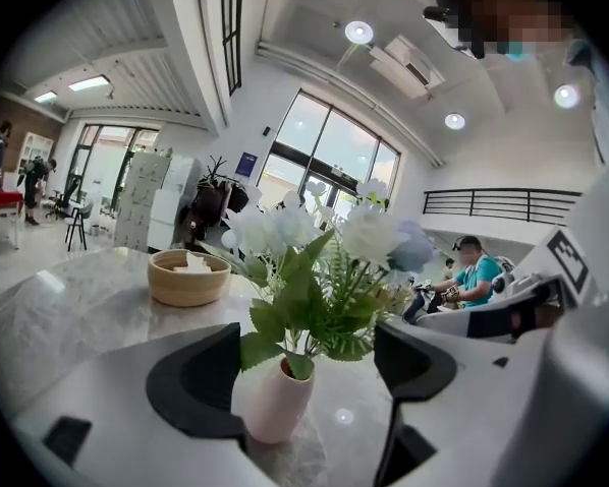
Could you estimate how far the point at (x=385, y=121) is from the camera? (in m)
3.41
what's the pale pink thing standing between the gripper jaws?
a small vase
Quick one: the point at (x=318, y=176) nearer the lens than the point at (x=270, y=123)?
No.
From where the camera stands, is the wooden bowl seen at (x=189, y=277) or the point at (x=243, y=182) closer?
wooden bowl seen at (x=189, y=277)
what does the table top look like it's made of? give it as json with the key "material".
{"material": "marble or marble-look stone"}
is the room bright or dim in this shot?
bright and well lit
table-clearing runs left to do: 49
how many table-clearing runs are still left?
49 runs
